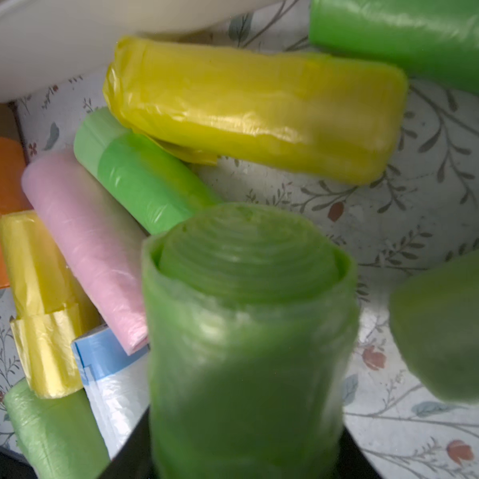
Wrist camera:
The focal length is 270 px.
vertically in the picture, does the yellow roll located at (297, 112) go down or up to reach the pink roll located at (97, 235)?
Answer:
Down.
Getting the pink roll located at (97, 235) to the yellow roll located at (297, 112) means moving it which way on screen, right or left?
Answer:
Right.
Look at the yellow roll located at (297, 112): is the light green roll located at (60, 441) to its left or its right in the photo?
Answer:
Left.
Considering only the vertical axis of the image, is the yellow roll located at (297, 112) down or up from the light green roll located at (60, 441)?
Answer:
Up.
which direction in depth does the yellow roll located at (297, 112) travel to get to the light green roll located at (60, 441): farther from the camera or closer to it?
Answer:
Farther.
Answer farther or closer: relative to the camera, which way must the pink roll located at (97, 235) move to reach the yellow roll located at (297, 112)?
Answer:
Closer.
